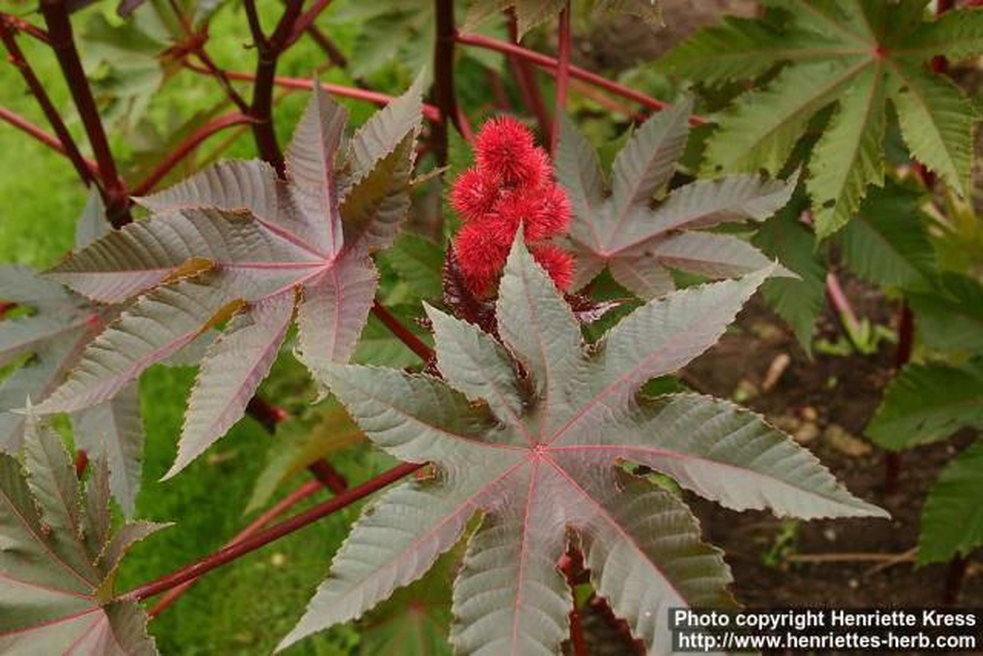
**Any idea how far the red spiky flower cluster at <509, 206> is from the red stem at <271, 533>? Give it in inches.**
I get 6.5in.

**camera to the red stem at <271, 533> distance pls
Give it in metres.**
I'd say 0.634m.

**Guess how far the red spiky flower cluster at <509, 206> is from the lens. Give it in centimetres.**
Looks like 63.7cm.

